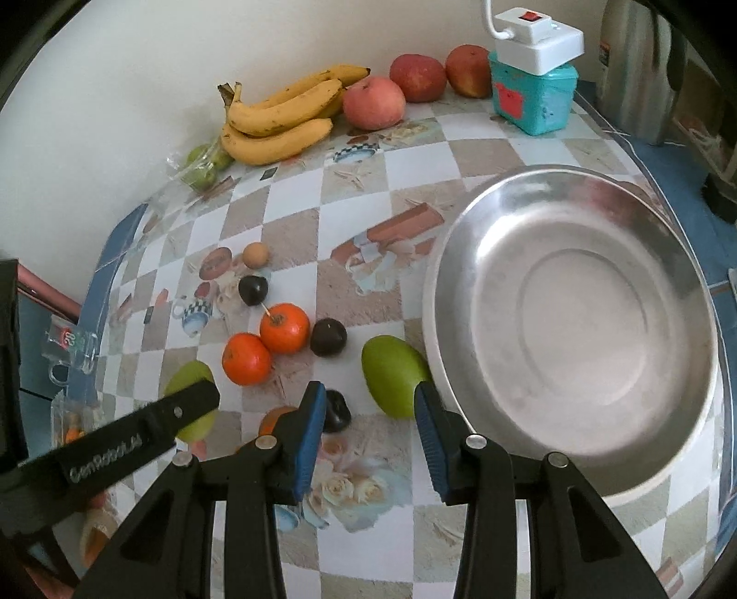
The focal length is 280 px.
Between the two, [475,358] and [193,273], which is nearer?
[475,358]

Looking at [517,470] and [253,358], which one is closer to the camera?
[517,470]

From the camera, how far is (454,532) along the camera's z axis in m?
0.132

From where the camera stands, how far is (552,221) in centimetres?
18.1

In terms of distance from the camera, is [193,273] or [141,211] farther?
[141,211]

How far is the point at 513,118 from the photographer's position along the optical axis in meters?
0.224

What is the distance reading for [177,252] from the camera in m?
0.319

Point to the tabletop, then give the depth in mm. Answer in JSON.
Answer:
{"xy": [295, 212], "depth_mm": 263}

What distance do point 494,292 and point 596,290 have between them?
3.32 inches

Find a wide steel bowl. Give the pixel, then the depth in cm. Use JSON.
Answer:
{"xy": [465, 258], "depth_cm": 18.0}

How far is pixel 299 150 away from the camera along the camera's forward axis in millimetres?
300

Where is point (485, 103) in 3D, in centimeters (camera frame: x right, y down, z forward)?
(15.1, -27.2, 26.1)

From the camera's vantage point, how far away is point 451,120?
10.16 inches

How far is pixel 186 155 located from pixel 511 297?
1.895 ft

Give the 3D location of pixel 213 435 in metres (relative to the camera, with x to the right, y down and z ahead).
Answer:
(-0.134, 0.104, 0.205)

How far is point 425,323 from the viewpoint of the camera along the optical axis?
15.5 centimetres

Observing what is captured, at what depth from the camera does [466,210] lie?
0.565ft

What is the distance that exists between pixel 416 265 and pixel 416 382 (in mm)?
92

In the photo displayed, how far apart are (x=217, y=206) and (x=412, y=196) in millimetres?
263
